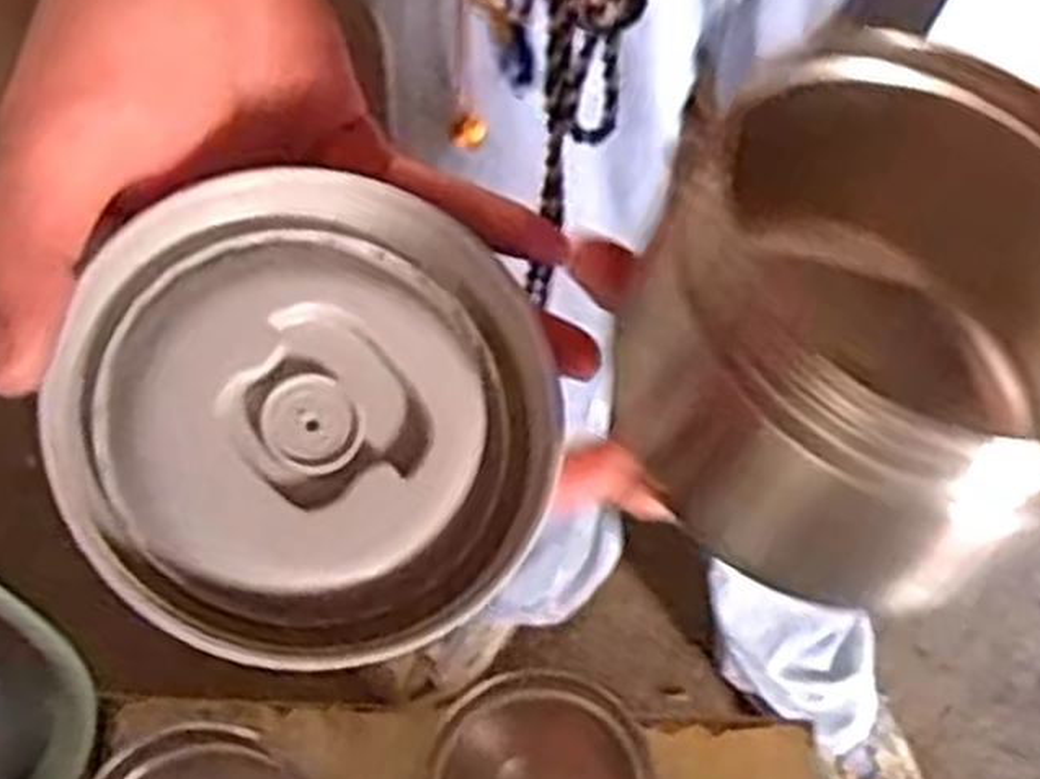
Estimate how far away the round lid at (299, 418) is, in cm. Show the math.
Opposite edges: (36, 418), (561, 418)
True size ~ 11.7 cm
Size in pixels = 561 - 36 = 525 px
Focal length ~ 1270 px
Distance = focal length * true size / size in pixels = 1270 * 11.7 / 525 = 28.3 cm
